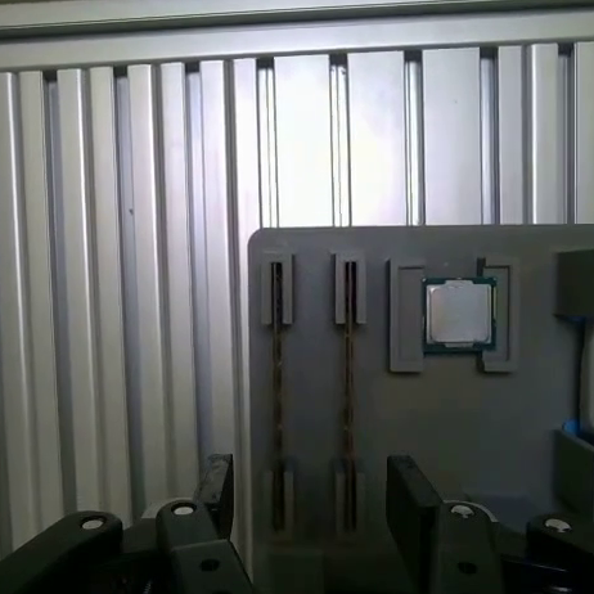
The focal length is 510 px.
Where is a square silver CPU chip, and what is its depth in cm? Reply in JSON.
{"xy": [460, 324], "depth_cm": 25.3}
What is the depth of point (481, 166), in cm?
26.6
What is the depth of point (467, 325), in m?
0.253
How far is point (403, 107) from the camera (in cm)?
26.7
